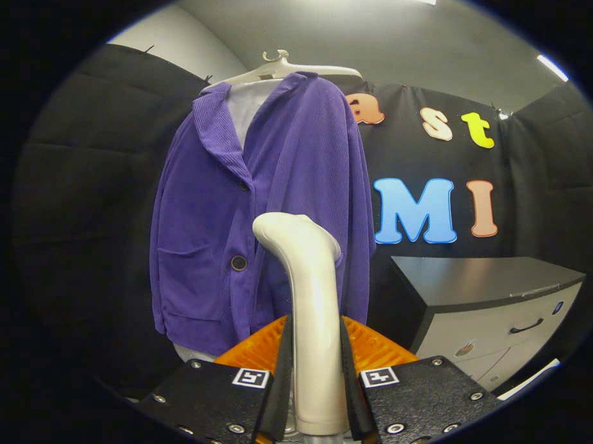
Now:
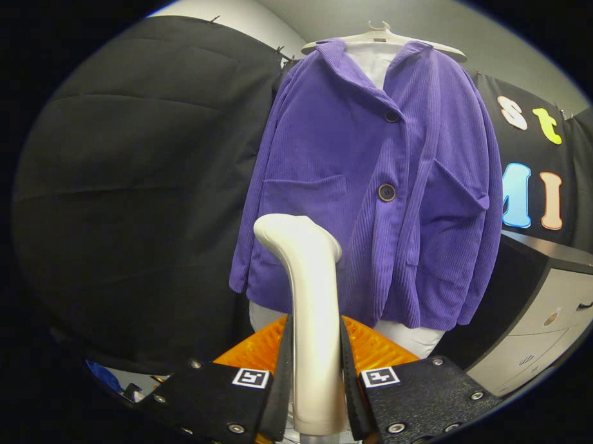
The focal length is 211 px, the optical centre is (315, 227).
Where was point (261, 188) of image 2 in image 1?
[156, 254]
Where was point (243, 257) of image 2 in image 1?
[157, 307]
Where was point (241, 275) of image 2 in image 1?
[160, 321]
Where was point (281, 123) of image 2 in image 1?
[166, 192]
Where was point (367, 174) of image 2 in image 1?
[224, 245]
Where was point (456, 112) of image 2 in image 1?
[316, 164]
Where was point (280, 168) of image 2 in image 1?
[166, 238]
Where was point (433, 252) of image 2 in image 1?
hidden
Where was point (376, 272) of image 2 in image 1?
[238, 328]
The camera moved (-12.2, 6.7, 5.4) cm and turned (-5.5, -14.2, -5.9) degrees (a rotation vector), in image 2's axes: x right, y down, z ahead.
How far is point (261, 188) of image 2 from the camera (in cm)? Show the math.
In image 1: (156, 254)
Lens distortion: too large to triangulate
Depth by eye ≈ 32.1 cm
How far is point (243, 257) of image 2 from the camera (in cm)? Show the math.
In image 1: (157, 307)
Lens distortion: too large to triangulate
Depth by eye ≈ 33.7 cm
